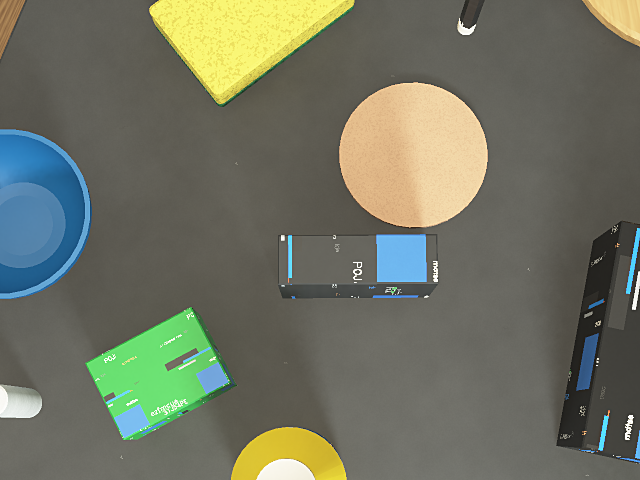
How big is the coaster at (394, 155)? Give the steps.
True size ≈ 9.1 cm
Edges: (339, 155), (486, 155)
Size in pixels = 486 − 339 = 147 px
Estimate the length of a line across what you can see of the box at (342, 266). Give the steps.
True size ≈ 8.8 cm
Edges: (278, 266), (437, 266)
Size in pixels = 437 − 278 = 159 px
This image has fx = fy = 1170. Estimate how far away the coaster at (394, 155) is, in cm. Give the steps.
Depth = focal length × true size ÷ size in pixels = 1170 × 9.1 ÷ 147 = 72.4 cm
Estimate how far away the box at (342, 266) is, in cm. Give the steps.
Depth = focal length × true size ÷ size in pixels = 1170 × 8.8 ÷ 159 = 64.8 cm
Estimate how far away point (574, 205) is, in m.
0.719
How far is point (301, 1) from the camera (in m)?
0.709
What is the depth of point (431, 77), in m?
0.733
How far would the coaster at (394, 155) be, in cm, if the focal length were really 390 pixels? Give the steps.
Depth = focal length × true size ÷ size in pixels = 390 × 9.1 ÷ 147 = 24.1 cm
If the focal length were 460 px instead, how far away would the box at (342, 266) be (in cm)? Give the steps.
Depth = focal length × true size ÷ size in pixels = 460 × 8.8 ÷ 159 = 25.5 cm
